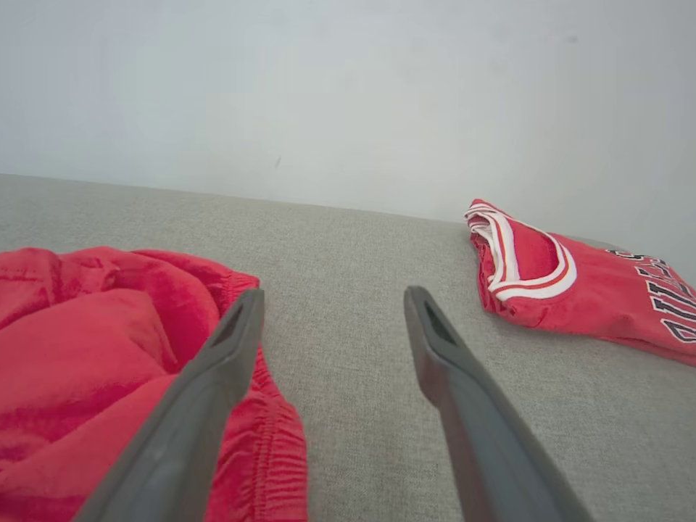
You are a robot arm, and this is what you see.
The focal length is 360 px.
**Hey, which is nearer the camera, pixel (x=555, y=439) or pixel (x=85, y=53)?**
pixel (x=555, y=439)

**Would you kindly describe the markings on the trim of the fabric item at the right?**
The trim has white stripes against the red fabric.

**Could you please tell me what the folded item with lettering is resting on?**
It is resting on a flat grey surface.

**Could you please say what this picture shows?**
Two dark gripper fingers reach over a grey surface holding a crumpled red cloth on the left and a red fabric item with white trim on the right, with a pale wall behind.

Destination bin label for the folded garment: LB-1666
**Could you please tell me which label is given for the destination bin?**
LB-1666

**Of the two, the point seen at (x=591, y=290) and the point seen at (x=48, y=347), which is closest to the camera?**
point seen at (x=48, y=347)

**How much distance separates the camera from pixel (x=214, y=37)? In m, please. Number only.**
0.499

